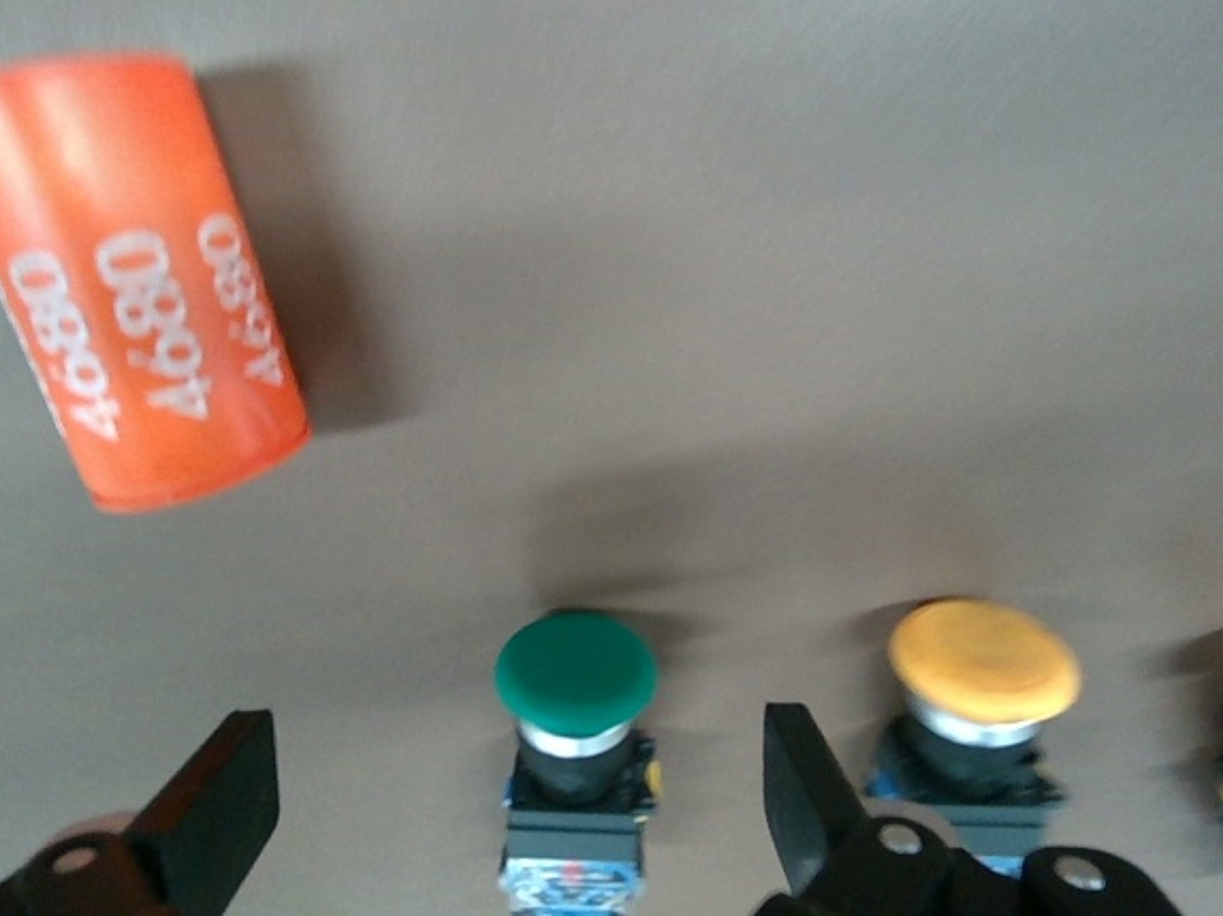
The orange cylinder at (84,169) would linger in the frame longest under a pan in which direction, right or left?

left

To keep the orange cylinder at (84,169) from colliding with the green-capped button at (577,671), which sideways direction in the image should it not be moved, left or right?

right

